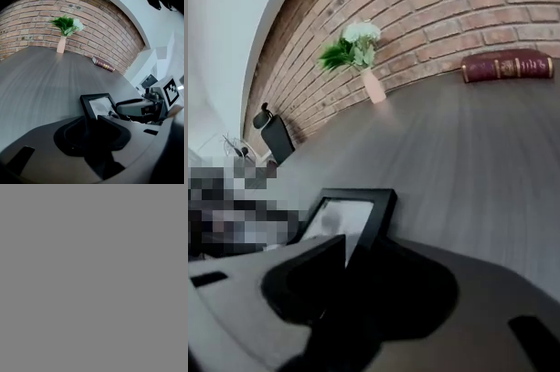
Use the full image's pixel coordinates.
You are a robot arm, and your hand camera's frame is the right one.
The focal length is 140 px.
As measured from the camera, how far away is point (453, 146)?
0.155 metres

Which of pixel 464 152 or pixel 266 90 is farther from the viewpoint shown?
pixel 266 90

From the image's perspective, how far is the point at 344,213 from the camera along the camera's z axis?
5.52 inches

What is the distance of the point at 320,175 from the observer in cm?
27.2

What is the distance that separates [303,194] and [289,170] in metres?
0.224

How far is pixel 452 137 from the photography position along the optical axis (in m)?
0.165

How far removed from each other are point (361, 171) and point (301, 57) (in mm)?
845

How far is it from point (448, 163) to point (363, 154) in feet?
0.496

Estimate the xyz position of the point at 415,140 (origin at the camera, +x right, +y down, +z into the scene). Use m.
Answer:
(0.063, -0.069, 0.199)

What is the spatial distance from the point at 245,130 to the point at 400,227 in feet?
11.192

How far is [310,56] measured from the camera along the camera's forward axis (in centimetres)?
49.9

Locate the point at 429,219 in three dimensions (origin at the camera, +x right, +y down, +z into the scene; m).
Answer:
(0.048, 0.029, 0.115)

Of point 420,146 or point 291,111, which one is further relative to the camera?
point 291,111

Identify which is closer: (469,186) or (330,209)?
(469,186)

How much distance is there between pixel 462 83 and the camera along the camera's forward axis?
260 millimetres

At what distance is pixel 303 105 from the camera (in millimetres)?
840

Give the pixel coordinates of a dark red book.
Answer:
(508, 65)

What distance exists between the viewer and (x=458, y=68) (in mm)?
345
